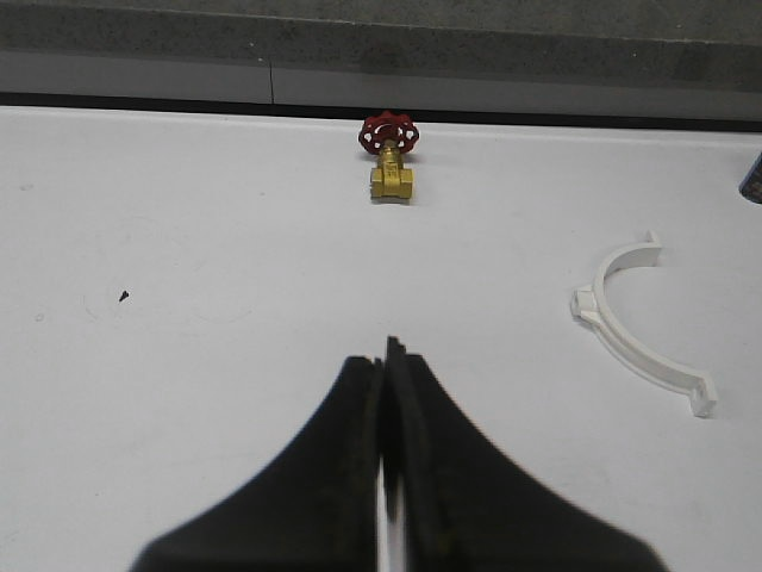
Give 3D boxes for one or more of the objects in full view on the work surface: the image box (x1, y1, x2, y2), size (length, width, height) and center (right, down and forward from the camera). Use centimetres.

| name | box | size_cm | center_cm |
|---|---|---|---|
| white curved plastic part | [572, 231, 718, 417] | [14.2, 7.5, 1.7] | [17.0, 2.1, 40.8] |

